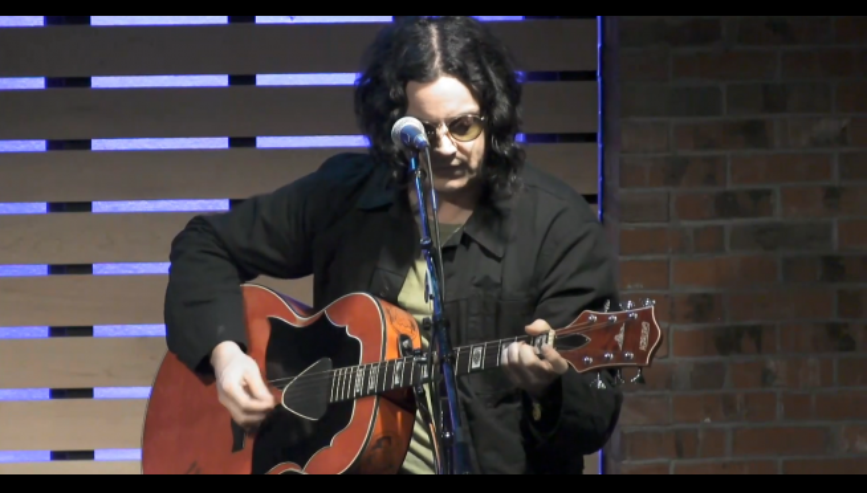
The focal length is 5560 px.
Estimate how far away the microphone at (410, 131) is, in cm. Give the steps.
Edge pixels: (391, 135), (427, 135)
Physical size across the line of sight ≈ 6.3 cm
Apparent size = 427 - 391 = 36 px
Depth = focal length · physical size / apparent size = 5560 · 6.3 / 36 = 973.0 cm
